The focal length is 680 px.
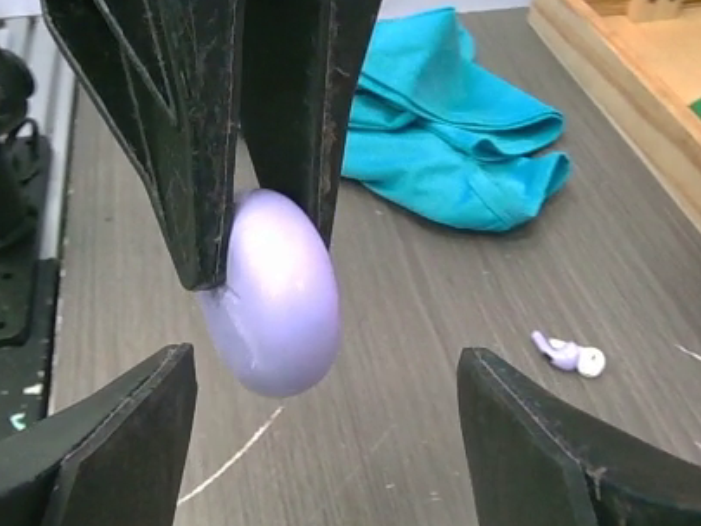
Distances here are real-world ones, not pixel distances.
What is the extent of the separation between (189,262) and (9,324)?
0.998 ft

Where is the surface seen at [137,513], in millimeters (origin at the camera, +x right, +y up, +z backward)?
(-35, -41, -108)

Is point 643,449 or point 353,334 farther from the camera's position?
point 353,334

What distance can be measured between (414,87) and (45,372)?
31.1 centimetres

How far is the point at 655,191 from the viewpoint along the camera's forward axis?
50.3 cm

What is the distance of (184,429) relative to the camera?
0.14 m

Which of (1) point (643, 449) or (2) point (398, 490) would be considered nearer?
(1) point (643, 449)

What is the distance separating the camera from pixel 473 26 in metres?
0.66

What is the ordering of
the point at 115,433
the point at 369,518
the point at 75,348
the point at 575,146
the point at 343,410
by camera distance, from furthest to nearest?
the point at 575,146, the point at 75,348, the point at 343,410, the point at 369,518, the point at 115,433

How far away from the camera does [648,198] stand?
1.635 ft

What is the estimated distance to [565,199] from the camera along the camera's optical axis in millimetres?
495

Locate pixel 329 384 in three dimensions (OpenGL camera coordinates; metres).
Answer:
(-0.012, -0.069, -0.385)

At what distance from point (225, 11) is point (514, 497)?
96mm

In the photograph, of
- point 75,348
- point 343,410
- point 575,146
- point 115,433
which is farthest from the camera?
point 575,146

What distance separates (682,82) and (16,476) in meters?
0.64

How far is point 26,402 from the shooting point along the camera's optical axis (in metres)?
0.37

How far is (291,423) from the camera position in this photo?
0.37 meters

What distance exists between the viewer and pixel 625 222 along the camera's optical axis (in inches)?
18.92

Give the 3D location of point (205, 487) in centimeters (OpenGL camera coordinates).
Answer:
(-7.4, -11.4, -34.1)

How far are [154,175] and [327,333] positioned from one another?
5.3 centimetres

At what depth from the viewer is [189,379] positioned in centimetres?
14.8

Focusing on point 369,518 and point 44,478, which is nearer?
point 44,478

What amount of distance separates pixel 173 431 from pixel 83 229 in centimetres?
37.0
